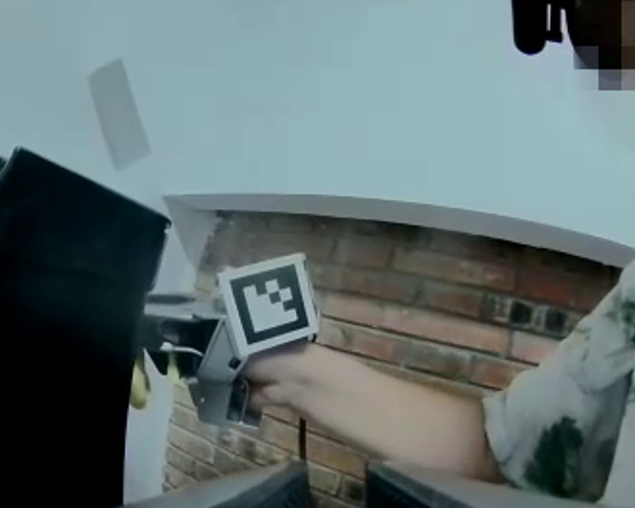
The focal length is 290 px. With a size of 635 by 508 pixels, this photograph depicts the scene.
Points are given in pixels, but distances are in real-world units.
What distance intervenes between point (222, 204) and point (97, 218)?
57.4cm

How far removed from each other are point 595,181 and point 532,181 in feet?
0.342

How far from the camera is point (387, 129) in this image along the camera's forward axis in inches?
18.13

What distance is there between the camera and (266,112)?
1.839 ft

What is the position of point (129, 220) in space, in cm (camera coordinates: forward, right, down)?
(9.9, -6.8, -1.4)

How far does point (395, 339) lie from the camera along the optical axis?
512 mm

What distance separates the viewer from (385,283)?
1.807 feet

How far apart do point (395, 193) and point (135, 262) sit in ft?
1.278

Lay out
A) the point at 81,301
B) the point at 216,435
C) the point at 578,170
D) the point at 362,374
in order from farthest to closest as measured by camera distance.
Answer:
the point at 216,435 → the point at 578,170 → the point at 362,374 → the point at 81,301

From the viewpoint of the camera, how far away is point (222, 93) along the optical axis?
61.1cm

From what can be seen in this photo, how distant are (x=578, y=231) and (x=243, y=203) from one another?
0.581 metres

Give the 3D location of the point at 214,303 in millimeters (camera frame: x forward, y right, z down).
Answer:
(222, -82, 37)

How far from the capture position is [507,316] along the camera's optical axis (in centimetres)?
45.2

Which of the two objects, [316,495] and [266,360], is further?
[316,495]

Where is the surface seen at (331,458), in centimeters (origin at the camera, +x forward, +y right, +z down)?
(47.8, 2.4, 40.0)

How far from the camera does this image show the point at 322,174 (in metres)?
0.483

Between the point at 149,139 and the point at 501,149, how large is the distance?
68.9 centimetres

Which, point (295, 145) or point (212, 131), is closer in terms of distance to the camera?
point (295, 145)

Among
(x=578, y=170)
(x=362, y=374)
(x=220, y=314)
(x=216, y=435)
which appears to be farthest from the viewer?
(x=216, y=435)

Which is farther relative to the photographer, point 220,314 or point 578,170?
point 578,170

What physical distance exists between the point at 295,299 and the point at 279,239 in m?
0.456

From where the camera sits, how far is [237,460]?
541mm

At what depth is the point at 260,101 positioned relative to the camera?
0.575 metres
